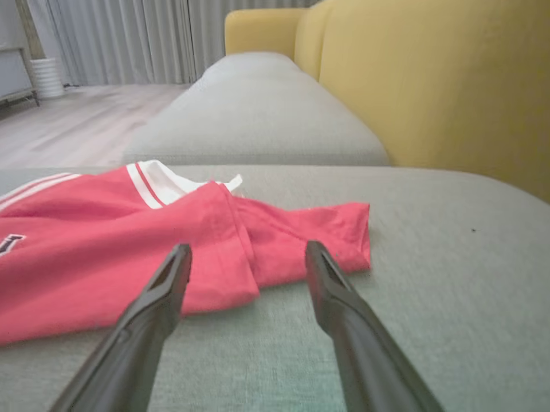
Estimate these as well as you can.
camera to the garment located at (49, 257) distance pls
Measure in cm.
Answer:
about 15.5 cm
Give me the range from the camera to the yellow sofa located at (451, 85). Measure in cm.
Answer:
about 49.6 cm
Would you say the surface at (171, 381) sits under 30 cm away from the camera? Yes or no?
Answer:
yes
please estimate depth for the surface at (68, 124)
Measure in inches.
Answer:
about 75.0 in
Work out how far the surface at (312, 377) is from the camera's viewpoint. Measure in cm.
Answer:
about 14.1 cm
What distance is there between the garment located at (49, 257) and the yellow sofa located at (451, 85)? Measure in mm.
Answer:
about 586 mm
